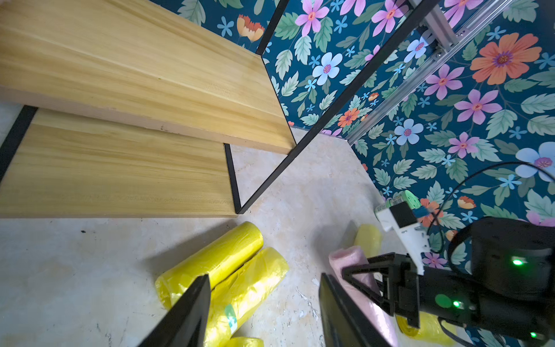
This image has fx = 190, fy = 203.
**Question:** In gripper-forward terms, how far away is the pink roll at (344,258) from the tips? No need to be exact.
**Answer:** Still 16 cm.

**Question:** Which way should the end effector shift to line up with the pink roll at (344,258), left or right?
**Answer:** I'd say right.

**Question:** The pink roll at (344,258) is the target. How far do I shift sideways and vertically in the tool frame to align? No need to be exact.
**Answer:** Go 12 cm to the right and 16 cm down.

